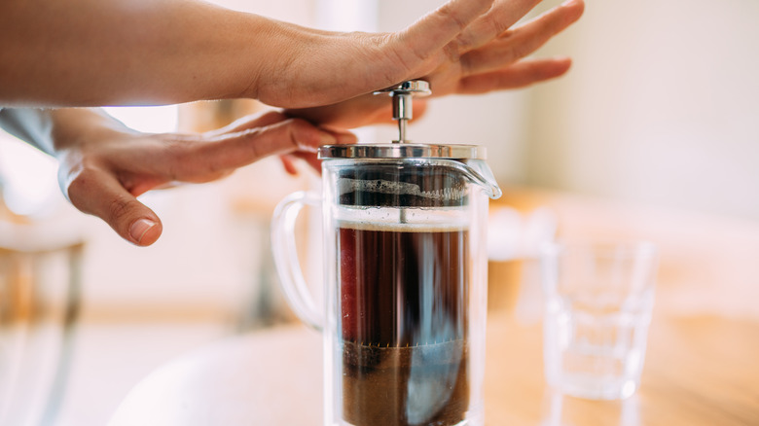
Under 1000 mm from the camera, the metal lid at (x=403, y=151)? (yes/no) yes
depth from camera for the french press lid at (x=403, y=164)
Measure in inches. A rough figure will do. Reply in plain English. The depth of the french press lid at (x=403, y=164) is 21 in.
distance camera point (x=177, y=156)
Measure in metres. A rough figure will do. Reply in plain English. In camera coordinates, point (x=177, y=156) has a depth of 0.69 m.
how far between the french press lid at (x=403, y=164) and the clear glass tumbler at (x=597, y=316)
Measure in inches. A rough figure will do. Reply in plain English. Measured point to point, the french press lid at (x=403, y=164) and the clear glass tumbler at (x=597, y=316) are 10 in apart.
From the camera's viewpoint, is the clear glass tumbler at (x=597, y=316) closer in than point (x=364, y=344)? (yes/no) no
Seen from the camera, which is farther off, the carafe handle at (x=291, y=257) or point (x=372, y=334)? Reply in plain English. Measured from the camera, the farther of the carafe handle at (x=291, y=257) and point (x=372, y=334) is the carafe handle at (x=291, y=257).
